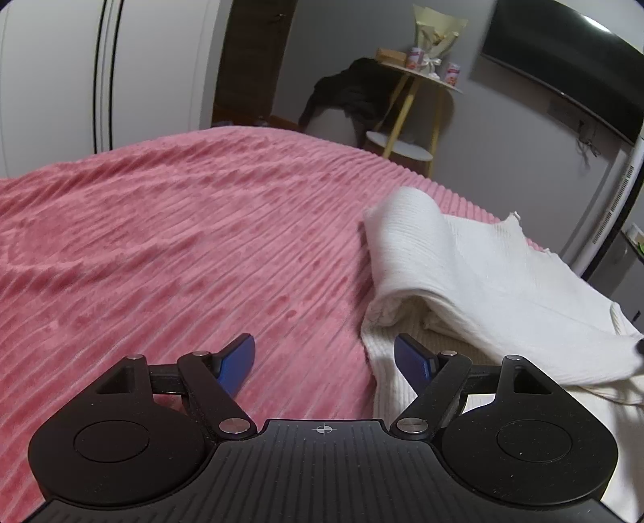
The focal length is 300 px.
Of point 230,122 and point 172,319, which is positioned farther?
point 230,122

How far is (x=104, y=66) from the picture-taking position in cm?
65.5

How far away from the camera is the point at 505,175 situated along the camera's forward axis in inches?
56.43

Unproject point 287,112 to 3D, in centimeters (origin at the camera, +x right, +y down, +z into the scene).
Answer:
(-25.8, -123.7, 219.1)

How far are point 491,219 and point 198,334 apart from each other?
1.386 feet

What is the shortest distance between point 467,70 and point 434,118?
386mm

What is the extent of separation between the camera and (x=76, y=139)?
73.7 cm

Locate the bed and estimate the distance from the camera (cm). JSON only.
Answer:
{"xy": [169, 250], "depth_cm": 20.9}

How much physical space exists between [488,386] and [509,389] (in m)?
0.020

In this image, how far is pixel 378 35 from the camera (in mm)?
1490

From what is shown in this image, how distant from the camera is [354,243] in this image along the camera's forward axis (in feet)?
0.887

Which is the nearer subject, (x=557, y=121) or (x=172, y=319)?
(x=172, y=319)

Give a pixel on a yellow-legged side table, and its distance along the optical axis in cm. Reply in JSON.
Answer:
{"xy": [401, 119], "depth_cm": 130.7}

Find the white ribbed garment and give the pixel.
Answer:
(475,282)

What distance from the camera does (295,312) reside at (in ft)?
0.651

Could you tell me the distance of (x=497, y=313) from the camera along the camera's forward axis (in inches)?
8.94

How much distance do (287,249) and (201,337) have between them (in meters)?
0.104

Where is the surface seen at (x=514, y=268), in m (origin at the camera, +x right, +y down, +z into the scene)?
(0.221, 0.001, 0.293)

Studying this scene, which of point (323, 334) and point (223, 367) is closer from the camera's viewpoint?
point (223, 367)

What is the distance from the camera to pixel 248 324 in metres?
0.183
